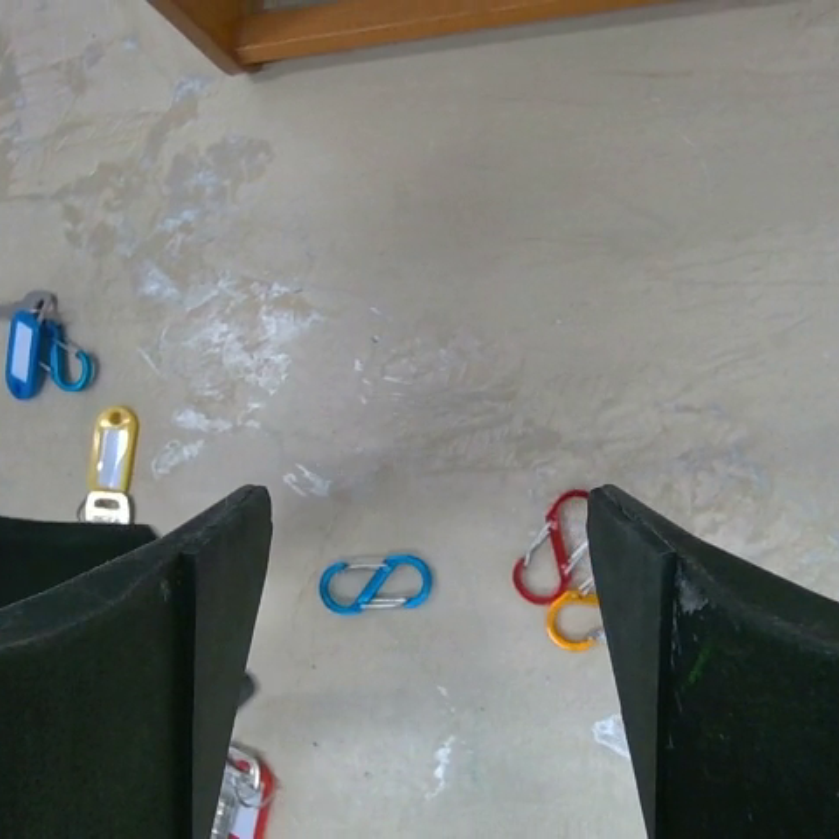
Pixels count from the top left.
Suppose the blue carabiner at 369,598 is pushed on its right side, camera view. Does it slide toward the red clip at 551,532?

no

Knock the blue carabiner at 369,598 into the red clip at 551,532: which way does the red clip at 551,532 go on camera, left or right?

right

